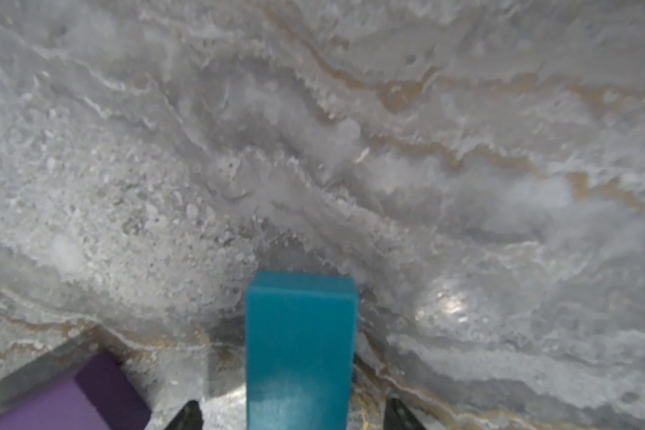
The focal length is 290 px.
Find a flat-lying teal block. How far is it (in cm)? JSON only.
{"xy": [298, 381], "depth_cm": 8.1}
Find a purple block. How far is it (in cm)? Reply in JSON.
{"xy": [51, 425], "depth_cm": 9.6}
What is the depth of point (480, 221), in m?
0.082
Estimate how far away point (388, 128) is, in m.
0.079
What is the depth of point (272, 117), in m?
0.081
